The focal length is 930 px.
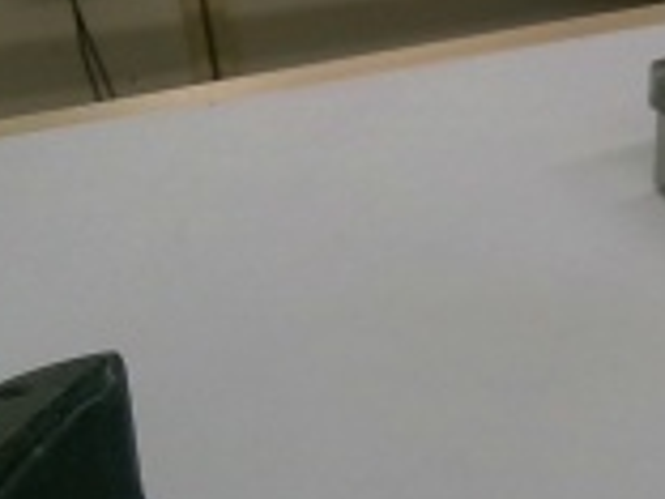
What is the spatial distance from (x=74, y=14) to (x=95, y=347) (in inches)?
51.82

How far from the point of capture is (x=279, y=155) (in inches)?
15.47

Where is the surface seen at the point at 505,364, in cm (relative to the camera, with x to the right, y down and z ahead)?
(4.8, 3.2, 25.1)

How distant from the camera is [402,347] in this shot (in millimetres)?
264

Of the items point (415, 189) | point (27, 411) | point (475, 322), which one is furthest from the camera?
point (415, 189)

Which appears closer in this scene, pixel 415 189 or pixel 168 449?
pixel 168 449

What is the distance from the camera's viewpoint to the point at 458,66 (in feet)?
1.537

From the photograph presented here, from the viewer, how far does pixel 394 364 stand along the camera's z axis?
0.258 meters

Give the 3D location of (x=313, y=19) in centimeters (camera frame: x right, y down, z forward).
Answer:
(-2.5, -39.9, 167.9)

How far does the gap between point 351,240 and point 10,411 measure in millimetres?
243

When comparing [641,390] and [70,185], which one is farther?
[70,185]

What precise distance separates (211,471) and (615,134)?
238 mm

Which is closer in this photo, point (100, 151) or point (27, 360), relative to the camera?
point (27, 360)

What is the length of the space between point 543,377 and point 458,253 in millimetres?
74

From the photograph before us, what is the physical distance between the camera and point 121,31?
1546 millimetres

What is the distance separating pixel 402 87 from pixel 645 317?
0.219m

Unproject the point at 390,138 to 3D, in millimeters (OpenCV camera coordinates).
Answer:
(26, -47, 399)

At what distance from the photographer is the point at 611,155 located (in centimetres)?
36.4

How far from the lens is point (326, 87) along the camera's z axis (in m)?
0.457

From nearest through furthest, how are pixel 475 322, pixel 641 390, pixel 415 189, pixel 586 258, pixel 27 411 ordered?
1. pixel 27 411
2. pixel 641 390
3. pixel 475 322
4. pixel 586 258
5. pixel 415 189

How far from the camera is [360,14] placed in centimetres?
171.2

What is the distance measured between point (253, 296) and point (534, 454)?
4.46 inches

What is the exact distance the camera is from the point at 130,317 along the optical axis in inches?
11.64
